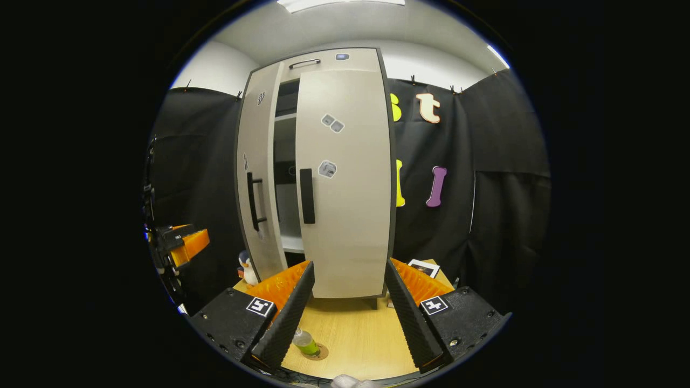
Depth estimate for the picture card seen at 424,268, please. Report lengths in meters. Its depth is about 0.606 meters.
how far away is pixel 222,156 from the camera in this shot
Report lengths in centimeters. That's 64.1 centimeters.
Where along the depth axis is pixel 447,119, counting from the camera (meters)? 0.824 meters from the camera.
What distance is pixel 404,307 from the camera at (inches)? Looks like 3.2 inches.
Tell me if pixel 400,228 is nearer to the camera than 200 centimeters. yes
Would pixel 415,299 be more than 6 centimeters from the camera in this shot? yes
